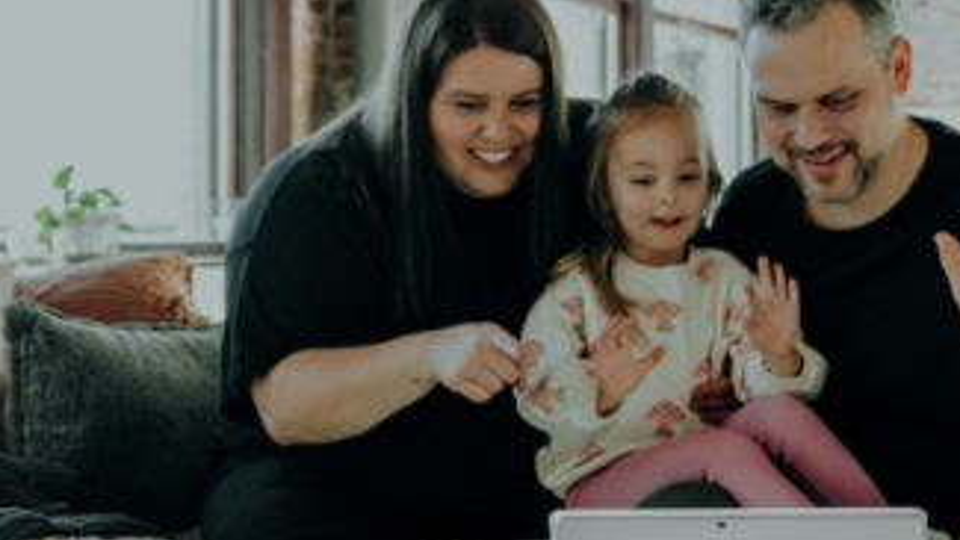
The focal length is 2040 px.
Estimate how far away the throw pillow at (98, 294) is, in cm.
338.3
